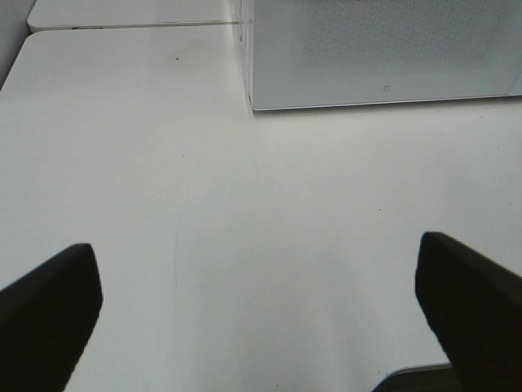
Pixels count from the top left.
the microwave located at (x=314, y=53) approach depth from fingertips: 16 inches.
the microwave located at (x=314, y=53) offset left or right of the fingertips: Right by 3 inches.
